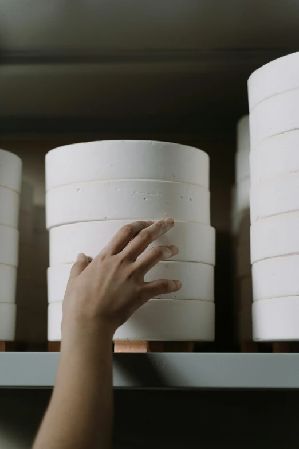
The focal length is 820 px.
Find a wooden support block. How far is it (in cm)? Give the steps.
Pixel: (131, 346)
Edges: (114, 346), (149, 346)
Size in pixels = 149 − 114 = 35 px
Physical size ≈ 5.8 cm
Distance from the camera = focal length × physical size / size in pixels = 820 × 5.8 / 35 = 135.9 cm
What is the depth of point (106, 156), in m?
1.384
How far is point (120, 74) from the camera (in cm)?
170.1
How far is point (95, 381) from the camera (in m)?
1.228
